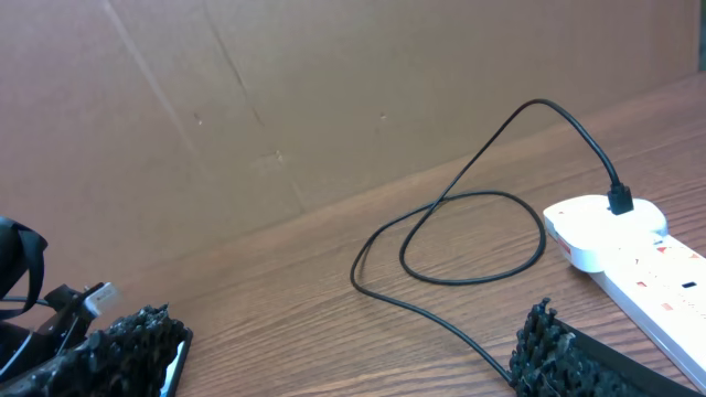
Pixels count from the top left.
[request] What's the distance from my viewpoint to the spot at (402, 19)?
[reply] 52.8 centimetres.
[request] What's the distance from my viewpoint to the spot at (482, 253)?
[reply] 37.7 centimetres.
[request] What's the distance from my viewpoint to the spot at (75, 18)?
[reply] 54.9 centimetres.
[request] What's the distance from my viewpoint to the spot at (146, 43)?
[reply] 56.0 centimetres.
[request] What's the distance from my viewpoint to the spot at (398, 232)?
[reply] 47.9 centimetres.
